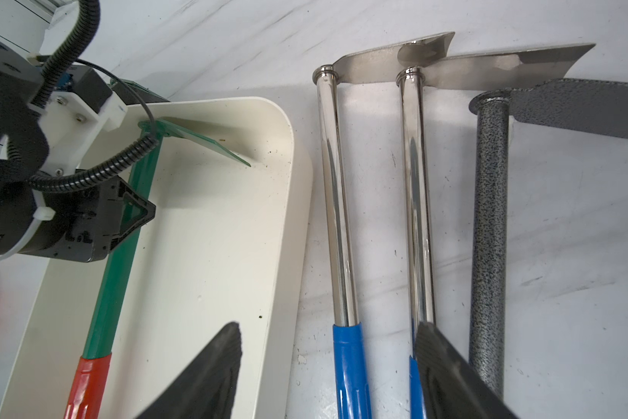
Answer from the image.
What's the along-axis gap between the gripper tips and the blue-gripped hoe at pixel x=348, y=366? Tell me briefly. The blue-gripped hoe at pixel x=348, y=366: 6.6 cm.
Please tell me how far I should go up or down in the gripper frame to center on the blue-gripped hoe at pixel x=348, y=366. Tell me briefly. Roughly 12.7 cm down.
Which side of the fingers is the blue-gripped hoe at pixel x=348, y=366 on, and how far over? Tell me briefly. Estimate: 1.4 cm right.
